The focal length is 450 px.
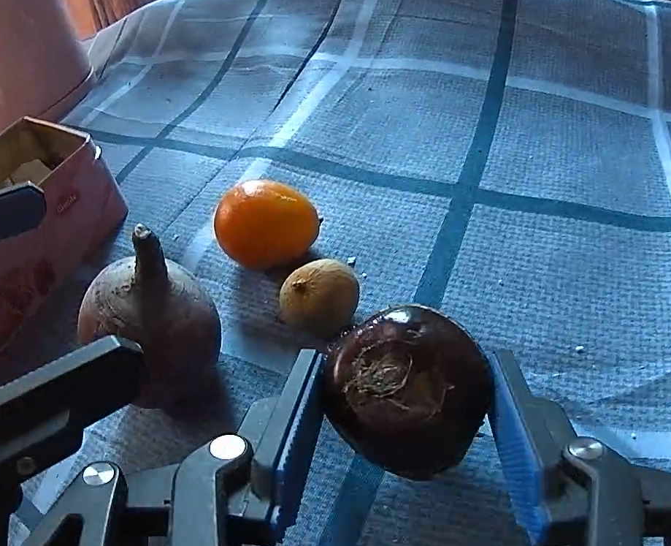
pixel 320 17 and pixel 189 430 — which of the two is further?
pixel 320 17

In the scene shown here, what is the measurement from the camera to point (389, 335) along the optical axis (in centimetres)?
10.8

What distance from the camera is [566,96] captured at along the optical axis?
0.228m

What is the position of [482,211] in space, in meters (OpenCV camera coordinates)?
(0.064, -0.026, 0.186)

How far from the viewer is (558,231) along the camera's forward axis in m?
0.170

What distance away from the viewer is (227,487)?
0.073m

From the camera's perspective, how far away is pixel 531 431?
7.9cm

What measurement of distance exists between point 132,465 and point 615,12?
365 mm

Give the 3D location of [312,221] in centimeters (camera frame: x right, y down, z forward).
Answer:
(-0.9, -2.0, 17.4)

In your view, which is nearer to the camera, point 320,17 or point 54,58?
point 320,17

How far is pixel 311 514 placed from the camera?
0.387ft

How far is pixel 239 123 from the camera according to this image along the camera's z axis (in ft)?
0.893

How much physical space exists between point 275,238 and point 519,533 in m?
0.130

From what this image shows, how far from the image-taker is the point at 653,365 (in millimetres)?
120

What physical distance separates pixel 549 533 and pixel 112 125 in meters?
0.366

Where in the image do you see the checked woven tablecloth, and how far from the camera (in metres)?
[580,180], 0.184 metres

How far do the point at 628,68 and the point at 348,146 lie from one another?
188 mm

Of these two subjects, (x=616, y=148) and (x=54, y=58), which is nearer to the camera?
(x=616, y=148)

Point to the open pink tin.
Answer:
(11, 253)
